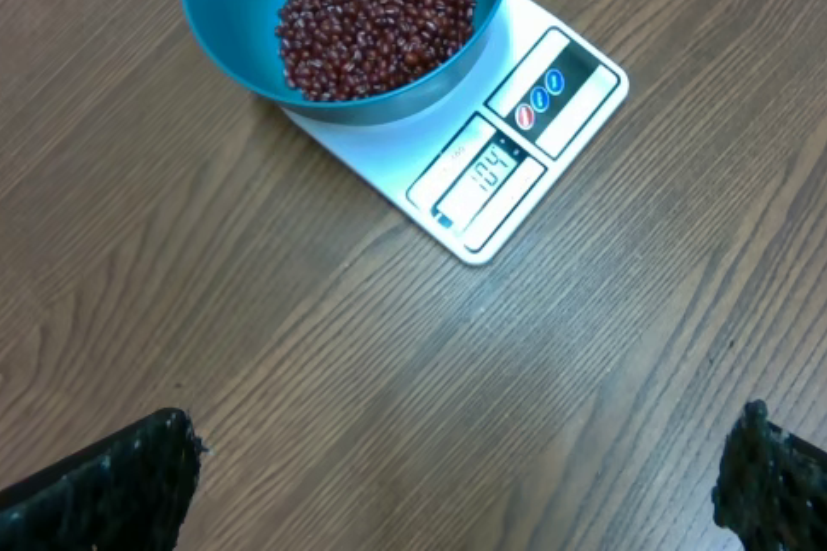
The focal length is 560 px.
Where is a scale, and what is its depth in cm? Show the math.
Pixel: (462, 161)
Endpoints: (383, 193), (538, 7)
Size in pixels = √((538 − 383)² + (193 − 7)²) = 242 px
Actual size ≈ 15.0 cm
Distance = focal length × actual size / size in pixels = 560 × 15.0 / 242 = 34.7 cm
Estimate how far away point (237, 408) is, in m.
0.329
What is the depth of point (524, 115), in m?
0.332
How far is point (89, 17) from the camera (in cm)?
39.4
